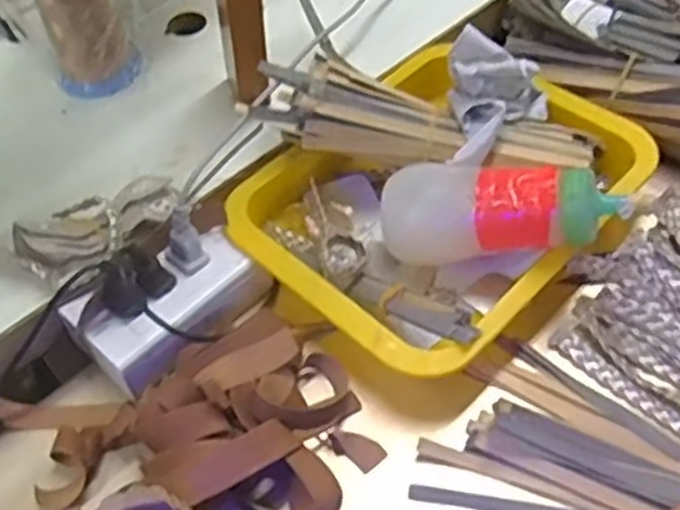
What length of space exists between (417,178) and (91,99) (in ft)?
0.899

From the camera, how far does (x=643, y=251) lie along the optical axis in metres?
0.485

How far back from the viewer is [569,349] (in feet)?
1.600

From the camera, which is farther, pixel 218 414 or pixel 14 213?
pixel 14 213

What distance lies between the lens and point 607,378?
47.5cm

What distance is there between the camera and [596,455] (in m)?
0.439

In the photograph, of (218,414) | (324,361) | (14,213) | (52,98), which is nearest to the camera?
(218,414)

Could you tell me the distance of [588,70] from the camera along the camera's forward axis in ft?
1.899

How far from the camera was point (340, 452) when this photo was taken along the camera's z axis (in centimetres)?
45.4

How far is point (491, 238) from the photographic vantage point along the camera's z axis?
47.5 centimetres

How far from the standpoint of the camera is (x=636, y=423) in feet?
1.500

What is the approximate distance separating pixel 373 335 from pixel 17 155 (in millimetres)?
303

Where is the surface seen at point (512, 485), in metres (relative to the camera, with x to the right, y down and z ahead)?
(0.096, 0.128, 0.442)

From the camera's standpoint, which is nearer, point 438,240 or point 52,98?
point 438,240

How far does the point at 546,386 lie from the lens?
0.474 m

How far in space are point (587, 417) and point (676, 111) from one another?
0.758 ft

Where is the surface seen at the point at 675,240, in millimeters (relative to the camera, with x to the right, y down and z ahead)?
(210, -9, 506)

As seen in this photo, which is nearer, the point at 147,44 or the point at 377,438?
the point at 377,438

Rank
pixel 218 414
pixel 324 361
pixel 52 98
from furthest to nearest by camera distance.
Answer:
pixel 52 98, pixel 324 361, pixel 218 414

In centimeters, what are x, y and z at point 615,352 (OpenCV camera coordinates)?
(16.5, 5.9, 48.1)

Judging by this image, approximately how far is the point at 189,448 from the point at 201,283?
0.115 metres

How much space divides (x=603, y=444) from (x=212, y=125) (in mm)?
349

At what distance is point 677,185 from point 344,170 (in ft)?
0.777
